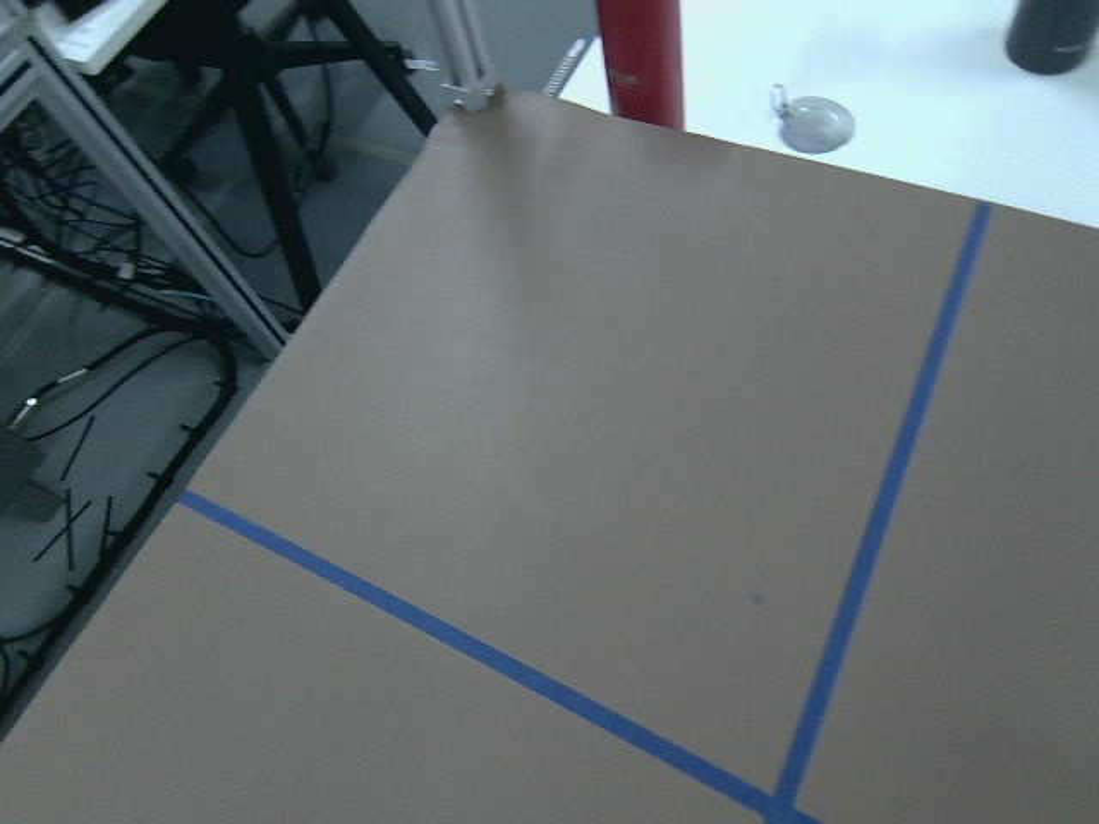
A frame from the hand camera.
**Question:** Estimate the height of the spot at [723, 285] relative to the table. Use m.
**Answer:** around 0.000 m

